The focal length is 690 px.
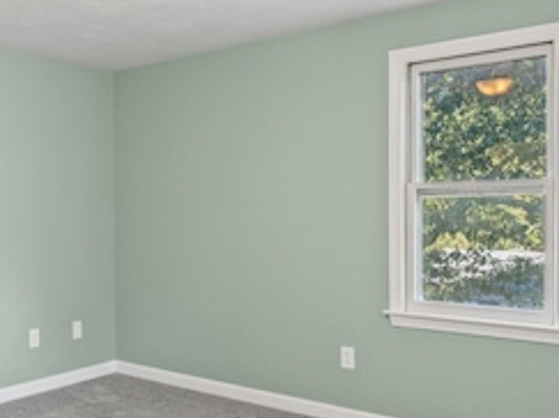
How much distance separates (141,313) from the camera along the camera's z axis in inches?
196

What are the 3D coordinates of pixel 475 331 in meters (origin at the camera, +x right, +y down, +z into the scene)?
(0.96, 0.64, 3.81)

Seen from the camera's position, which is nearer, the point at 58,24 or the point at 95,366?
the point at 58,24

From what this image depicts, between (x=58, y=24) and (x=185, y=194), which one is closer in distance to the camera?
(x=58, y=24)

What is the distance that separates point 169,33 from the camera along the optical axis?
411cm

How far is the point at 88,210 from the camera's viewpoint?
16.0 ft

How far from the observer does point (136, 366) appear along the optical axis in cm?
498

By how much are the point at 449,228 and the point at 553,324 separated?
2.25 ft

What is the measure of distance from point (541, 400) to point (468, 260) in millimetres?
764

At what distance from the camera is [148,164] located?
4.94 m

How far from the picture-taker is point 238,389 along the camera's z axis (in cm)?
452

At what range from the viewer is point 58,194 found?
4647mm

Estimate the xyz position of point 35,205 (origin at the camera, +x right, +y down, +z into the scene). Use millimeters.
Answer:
(-1668, -27, 4465)

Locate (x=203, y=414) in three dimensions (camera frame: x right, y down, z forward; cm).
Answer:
(-48, 126, 416)

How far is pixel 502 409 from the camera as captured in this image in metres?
3.75

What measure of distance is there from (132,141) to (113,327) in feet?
4.69

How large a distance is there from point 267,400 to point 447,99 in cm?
208

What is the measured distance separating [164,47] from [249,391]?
2.31m

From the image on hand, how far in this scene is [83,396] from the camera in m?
4.39

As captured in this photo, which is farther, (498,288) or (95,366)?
(95,366)

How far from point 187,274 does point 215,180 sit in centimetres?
69
